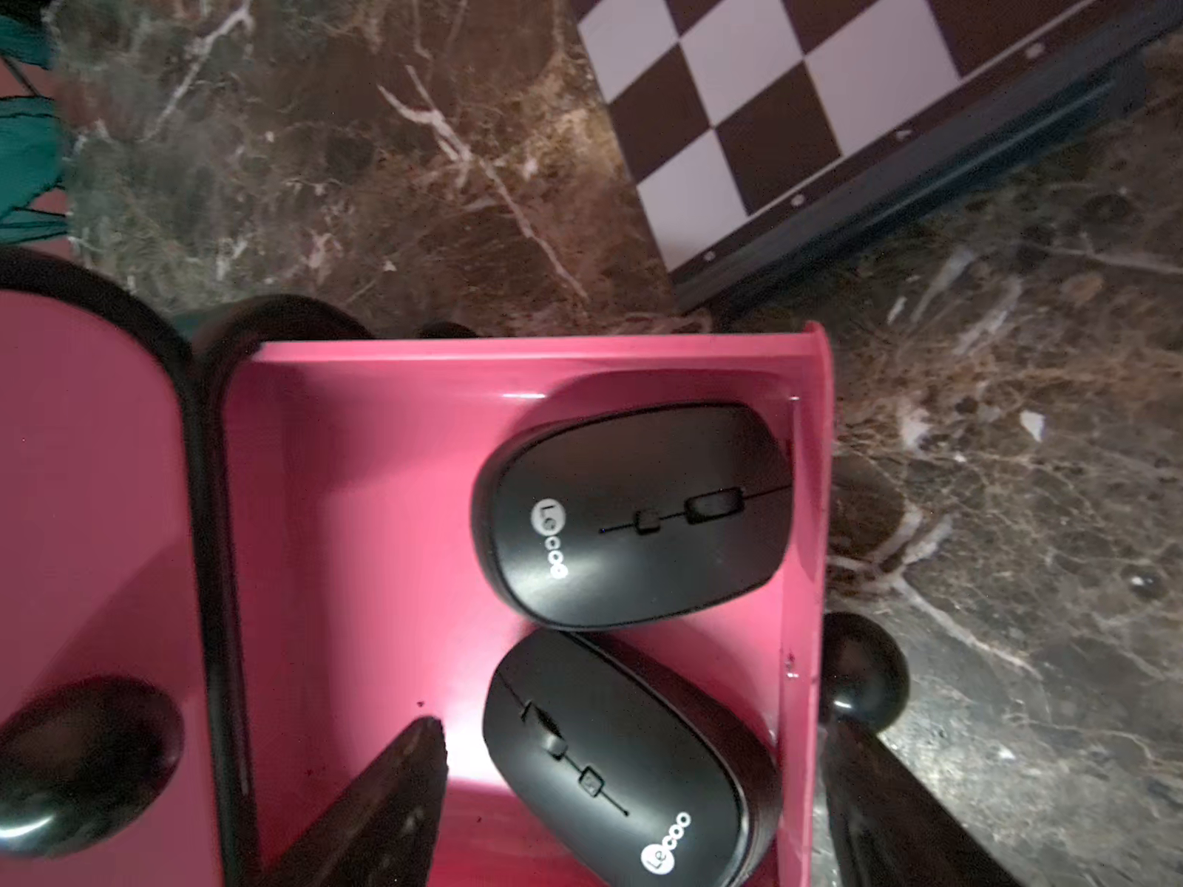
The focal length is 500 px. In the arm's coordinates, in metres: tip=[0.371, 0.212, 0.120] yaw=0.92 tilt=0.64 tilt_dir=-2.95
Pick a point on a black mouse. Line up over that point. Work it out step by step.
Black mouse: at (622, 776)
Going straight down, the gripper lands at: (738, 620)
Offset right in the picture ≈ -0.024 m
Offset up in the picture ≈ -0.037 m
Picture right, in the arm's axes = (cos(yaw), sin(yaw)) = (cos(0.92), sin(0.92)) = (0.606, 0.796)
Picture up, in the arm's axes = (-sin(yaw), cos(yaw)) = (-0.796, 0.606)
Move = offset right × picture right + offset up × picture up = -0.024 × (0.606, 0.796) + (-0.037) × (-0.796, 0.606) = (0.015, -0.042) m
New position = tip + move = (0.371, 0.212) + (0.015, -0.042) = (0.386, 0.170) m
Length of the move = √(0.015² + (-0.042)²) = 0.045 m
Lined up to begin with (within 0.02 m)? 0.045 ≥ 0.02, so no
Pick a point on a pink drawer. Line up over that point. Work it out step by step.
Pink drawer: at (809, 537)
Going straight down, the gripper lands at: (738, 620)
Offset right in the picture ≈ 0.023 m
Offset up in the picture ≈ 0.030 m
Picture right, in the arm's axes = (cos(yaw), sin(yaw)) = (cos(0.92), sin(0.92)) = (0.606, 0.796)
Picture up, in the arm's axes = (-sin(yaw), cos(yaw)) = (-0.796, 0.606)
Move = offset right × picture right + offset up × picture up = 0.023 × (0.606, 0.796) + 0.030 × (-0.796, 0.606) = (-0.010, 0.036) m
New position = tip + move = (0.371, 0.212) + (-0.010, 0.036) = (0.361, 0.248) m
Length of the move = √((-0.010)² + 0.036²) = 0.037 m
Lined up to begin with (within 0.02 m)? 0.037 ≥ 0.02, so no
